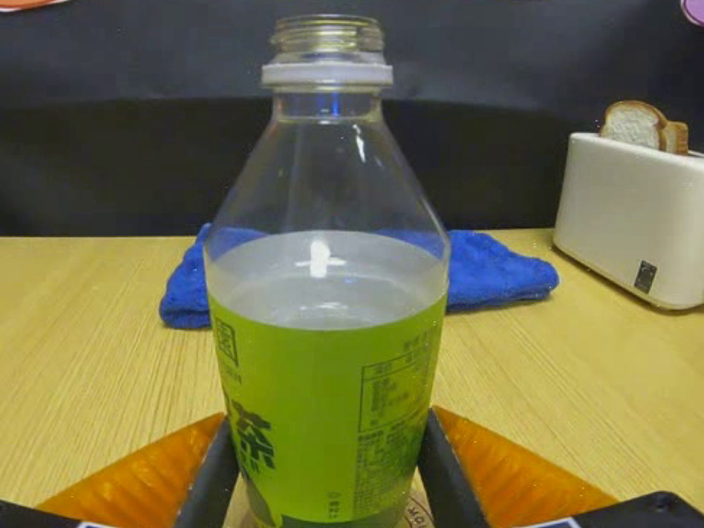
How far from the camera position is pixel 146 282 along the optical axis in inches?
15.66

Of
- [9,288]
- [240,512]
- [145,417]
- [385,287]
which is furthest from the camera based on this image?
[9,288]

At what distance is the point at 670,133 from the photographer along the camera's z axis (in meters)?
0.367

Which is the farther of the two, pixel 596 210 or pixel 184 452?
pixel 596 210

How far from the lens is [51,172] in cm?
46.5

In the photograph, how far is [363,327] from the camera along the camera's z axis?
0.091 m

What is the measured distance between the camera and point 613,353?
0.985 feet

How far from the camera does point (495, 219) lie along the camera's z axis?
56.4 centimetres

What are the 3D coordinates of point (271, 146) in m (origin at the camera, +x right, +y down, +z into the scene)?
(-0.018, -0.030, 0.099)

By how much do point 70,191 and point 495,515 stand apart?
56.6cm

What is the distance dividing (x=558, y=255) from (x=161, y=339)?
42.2 cm

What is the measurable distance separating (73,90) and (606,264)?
2.050 ft

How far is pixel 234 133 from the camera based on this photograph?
48.2 cm

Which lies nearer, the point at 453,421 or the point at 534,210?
the point at 453,421

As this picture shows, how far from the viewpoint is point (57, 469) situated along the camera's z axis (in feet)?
0.576

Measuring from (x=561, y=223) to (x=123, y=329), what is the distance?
45.3 centimetres

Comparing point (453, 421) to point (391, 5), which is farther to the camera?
point (391, 5)

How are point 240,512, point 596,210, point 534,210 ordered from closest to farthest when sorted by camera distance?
1. point 240,512
2. point 596,210
3. point 534,210

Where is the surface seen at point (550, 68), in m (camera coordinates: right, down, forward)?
(0.252, -0.270, 0.491)

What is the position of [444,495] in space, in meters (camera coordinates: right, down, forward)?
(0.025, 0.070, 0.107)

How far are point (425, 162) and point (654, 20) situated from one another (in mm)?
437

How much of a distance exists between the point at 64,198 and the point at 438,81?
18.70 inches

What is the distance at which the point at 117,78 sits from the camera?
436 mm
